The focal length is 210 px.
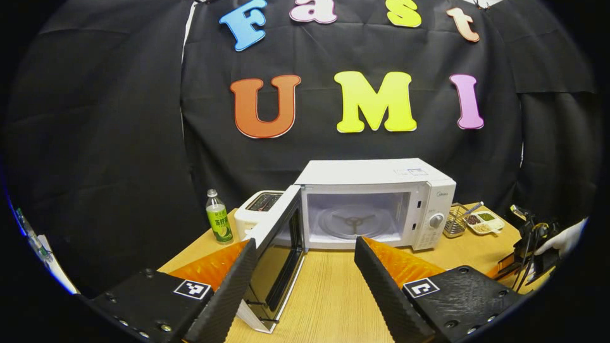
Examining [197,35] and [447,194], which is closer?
[447,194]

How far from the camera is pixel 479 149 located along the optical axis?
2.188 ft

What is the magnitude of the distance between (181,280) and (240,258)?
46 millimetres

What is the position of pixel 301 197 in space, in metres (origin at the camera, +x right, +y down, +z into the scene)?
(-0.008, 0.067, 0.457)

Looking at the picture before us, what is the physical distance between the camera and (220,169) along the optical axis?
824 millimetres

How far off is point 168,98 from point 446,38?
1303 mm

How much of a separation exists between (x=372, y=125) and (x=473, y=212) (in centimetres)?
56.8

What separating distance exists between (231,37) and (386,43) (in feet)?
2.29

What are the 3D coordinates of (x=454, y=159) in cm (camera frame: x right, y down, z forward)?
(65.3, -4.1, 71.5)

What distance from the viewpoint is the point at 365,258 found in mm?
124

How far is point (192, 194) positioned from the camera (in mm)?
833

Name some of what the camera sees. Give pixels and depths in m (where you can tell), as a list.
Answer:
- glass turntable (354, 219)
- table (337, 307)
- microwave (375, 202): 0.613 m
- toaster (260, 207): 0.517 m
- green bottle (217, 216): 0.535 m
- wire rack (454, 223)

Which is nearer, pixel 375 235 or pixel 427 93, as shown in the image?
pixel 375 235

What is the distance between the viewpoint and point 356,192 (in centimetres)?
43.1

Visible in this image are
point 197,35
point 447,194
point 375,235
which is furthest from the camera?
point 197,35

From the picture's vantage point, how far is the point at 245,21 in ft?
2.14

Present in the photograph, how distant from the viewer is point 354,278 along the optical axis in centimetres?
40.7

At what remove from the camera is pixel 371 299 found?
333mm
